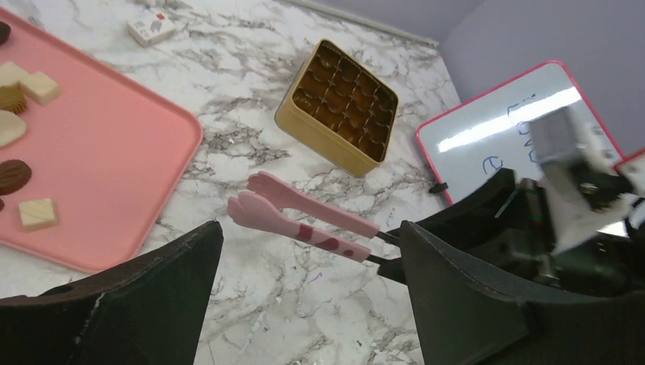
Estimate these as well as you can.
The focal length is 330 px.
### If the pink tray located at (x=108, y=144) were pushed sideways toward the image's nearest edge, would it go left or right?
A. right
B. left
B. left

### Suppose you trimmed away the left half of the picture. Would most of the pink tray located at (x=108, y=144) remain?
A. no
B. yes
A. no

